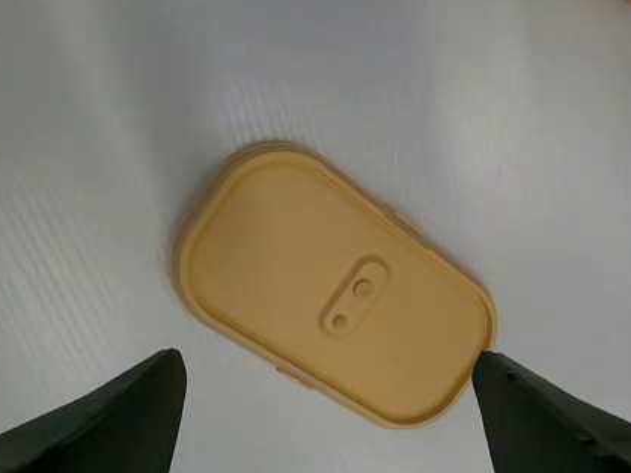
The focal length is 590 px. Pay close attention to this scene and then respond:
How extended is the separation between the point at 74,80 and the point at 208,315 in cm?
11.9

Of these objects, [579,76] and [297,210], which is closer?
[297,210]

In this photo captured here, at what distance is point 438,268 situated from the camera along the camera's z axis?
317mm

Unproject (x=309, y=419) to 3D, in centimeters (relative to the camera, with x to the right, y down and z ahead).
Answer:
(-0.3, 10.2, 32.0)

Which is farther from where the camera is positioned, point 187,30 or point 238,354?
point 238,354

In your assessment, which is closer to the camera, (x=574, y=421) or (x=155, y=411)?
(x=574, y=421)

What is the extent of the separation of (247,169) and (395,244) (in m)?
0.086

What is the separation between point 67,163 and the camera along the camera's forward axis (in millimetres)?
266

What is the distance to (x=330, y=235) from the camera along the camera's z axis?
11.68 inches

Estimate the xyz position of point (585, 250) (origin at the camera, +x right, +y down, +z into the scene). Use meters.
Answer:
(0.163, 0.009, 0.348)

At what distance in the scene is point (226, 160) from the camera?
28.3 centimetres

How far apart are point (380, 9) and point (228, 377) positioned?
197 mm

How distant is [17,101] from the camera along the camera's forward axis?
25.7cm

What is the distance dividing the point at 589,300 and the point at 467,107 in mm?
148

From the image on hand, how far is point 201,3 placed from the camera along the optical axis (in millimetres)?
269

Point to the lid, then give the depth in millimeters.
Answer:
(333, 285), 302 millimeters

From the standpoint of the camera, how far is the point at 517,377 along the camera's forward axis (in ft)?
0.388

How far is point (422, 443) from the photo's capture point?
0.343 metres
